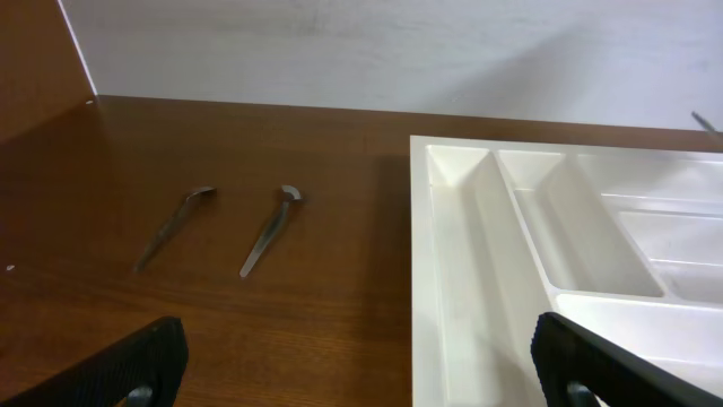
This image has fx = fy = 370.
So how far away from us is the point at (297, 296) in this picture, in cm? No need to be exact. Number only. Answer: 30
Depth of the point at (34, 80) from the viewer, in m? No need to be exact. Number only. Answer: 0.55
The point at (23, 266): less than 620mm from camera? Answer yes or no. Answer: yes
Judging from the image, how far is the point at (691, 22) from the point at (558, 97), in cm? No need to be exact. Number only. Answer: 18
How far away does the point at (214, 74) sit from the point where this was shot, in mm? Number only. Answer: 604
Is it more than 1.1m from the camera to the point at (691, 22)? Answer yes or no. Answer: no
